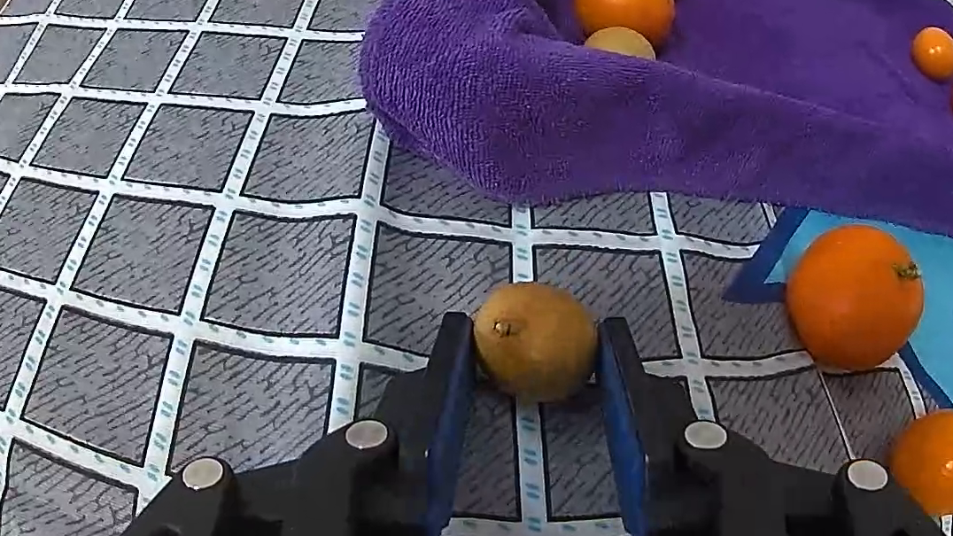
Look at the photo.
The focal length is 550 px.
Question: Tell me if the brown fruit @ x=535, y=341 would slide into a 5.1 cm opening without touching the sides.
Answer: Yes

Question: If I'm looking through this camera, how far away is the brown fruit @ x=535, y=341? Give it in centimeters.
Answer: Approx. 10.6 cm

